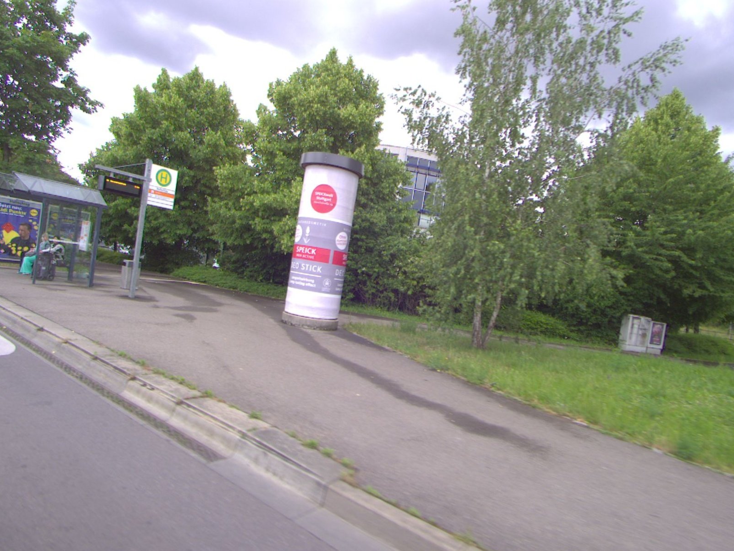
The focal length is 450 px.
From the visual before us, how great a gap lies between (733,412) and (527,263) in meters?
4.24

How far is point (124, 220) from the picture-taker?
24.3 meters

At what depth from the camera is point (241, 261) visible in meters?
23.0

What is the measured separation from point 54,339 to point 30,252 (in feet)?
32.3

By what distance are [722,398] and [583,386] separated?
7.91ft

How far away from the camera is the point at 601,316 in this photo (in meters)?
19.4

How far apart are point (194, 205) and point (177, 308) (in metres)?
15.8

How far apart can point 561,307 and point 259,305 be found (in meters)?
13.0

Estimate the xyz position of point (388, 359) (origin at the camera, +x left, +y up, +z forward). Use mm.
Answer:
(-395, -1504, 8357)

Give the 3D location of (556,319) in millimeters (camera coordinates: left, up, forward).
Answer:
(-8451, -1902, 20150)

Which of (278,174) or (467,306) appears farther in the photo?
(278,174)

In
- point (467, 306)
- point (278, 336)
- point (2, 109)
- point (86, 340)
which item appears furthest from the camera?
point (2, 109)

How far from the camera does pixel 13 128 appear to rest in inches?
706

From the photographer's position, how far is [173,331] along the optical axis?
7.88m

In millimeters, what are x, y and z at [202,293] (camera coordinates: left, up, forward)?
(5966, -623, 16451)

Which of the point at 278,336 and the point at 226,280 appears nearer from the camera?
the point at 278,336

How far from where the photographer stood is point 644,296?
1939cm

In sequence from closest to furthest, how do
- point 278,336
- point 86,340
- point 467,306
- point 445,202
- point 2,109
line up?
point 86,340 → point 278,336 → point 467,306 → point 445,202 → point 2,109

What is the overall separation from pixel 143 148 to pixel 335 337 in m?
18.1

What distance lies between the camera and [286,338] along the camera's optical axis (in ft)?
29.3

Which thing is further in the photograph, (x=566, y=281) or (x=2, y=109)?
(x=2, y=109)

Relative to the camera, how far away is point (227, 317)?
34.6ft

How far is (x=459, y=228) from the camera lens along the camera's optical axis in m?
10.6
